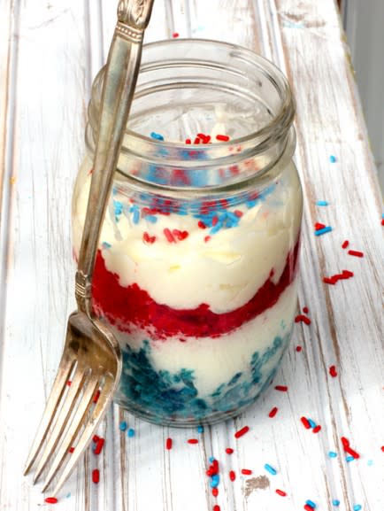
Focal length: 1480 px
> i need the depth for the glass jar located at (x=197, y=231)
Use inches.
I'd say 20.1 in.
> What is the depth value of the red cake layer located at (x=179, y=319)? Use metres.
The red cake layer located at (x=179, y=319) sits about 0.521 m away.
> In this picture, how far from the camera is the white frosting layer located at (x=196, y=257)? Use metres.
Roughly 0.510 m from the viewpoint.
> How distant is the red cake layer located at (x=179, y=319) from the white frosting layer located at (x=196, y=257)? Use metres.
About 0.025 m, straight-line.
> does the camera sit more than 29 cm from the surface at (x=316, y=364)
yes
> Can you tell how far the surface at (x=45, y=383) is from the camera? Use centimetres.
The depth is 58.6 cm.
